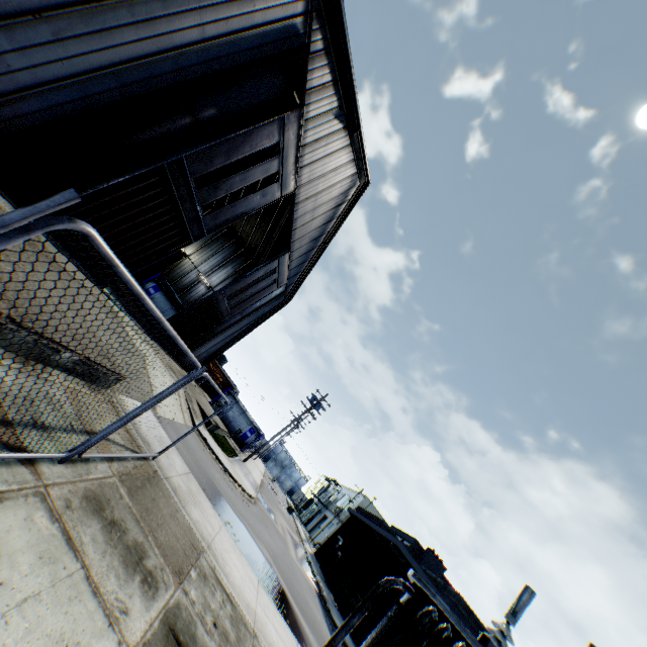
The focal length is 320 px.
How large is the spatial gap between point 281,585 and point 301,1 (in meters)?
20.5

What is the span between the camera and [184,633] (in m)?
4.49

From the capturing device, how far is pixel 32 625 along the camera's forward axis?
2.66 m

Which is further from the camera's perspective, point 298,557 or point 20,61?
point 298,557

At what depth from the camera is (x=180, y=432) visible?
45.7 ft

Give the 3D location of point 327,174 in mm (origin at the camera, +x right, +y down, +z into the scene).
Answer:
(202, -8513, 18469)

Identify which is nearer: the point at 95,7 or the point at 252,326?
the point at 95,7

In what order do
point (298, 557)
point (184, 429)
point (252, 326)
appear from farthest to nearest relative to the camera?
point (252, 326) > point (298, 557) > point (184, 429)

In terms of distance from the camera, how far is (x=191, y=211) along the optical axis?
13.8 metres

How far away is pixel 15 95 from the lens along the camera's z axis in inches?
298

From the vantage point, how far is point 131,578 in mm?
4211

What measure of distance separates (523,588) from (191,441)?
45.4 feet

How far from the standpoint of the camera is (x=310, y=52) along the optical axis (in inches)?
460

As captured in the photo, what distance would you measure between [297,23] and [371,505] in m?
53.3

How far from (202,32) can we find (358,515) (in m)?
36.6

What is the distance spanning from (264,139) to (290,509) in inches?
1819

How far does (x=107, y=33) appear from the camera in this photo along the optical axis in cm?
777

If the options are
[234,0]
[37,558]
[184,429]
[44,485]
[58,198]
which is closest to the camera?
[58,198]

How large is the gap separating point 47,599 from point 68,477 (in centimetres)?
177

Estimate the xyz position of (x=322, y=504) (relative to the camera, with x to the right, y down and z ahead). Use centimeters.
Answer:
(-9, 3231, 5759)

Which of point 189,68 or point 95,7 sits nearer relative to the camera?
point 95,7

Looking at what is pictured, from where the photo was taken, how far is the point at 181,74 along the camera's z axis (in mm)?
9508

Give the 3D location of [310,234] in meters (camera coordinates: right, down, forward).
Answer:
(-0.90, -6.37, 23.05)
